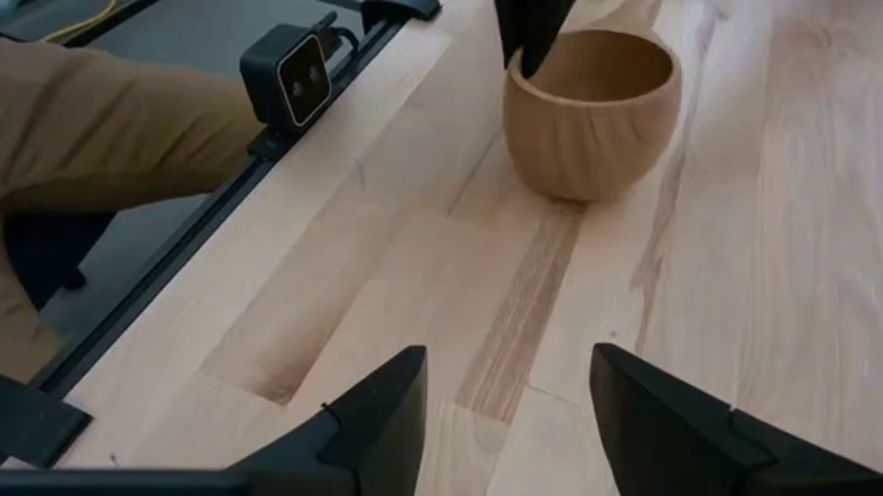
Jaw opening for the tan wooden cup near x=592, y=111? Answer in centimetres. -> 9.1 cm
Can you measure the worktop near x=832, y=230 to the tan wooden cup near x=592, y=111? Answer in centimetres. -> 17.1 cm
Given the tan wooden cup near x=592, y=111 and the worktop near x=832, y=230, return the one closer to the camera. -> the tan wooden cup
